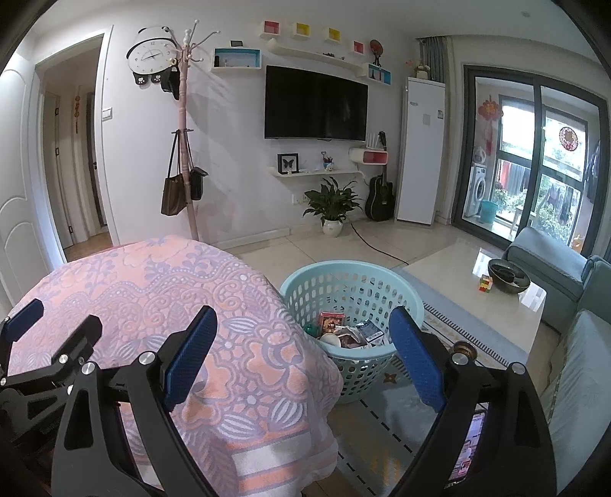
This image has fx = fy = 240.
Quick one: depth of the rug at pixel (x=386, y=417), in feet? Answer: 1.4ft
How far off is the rug at pixel (x=386, y=417) from the basket at pixel (x=306, y=285), in feet? Answer: 1.2ft
depth of the basket at pixel (x=306, y=285)
I need it in feet. Answer: 1.7ft
Tell me the distance from the viewpoint to point (x=288, y=189). I need it in feet. Answer: 6.8ft
